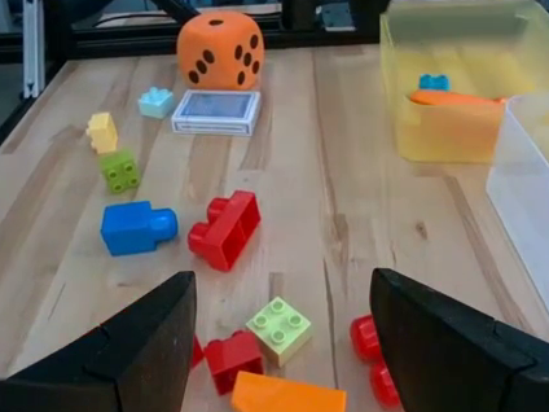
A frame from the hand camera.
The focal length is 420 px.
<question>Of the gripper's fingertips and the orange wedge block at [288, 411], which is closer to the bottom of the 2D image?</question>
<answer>the orange wedge block at [288, 411]</answer>
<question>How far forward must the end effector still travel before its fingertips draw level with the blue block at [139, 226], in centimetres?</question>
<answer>~22.0 centimetres</answer>
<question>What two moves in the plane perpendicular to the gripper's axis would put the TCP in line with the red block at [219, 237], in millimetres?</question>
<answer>36 millimetres to the left, 68 millimetres down</answer>
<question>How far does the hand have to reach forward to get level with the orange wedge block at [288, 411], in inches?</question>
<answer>~3.2 inches</answer>
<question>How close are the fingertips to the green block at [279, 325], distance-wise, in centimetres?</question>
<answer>~17.7 centimetres</answer>
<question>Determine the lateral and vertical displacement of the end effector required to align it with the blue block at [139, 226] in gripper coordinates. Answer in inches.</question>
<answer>4.0 inches to the left, 2.6 inches down</answer>
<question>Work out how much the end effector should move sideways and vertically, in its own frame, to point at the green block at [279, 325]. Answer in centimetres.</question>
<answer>0.7 centimetres to the right, 10.7 centimetres down</answer>
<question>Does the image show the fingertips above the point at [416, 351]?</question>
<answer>yes</answer>
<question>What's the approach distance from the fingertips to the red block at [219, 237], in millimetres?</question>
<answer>~202 millimetres</answer>
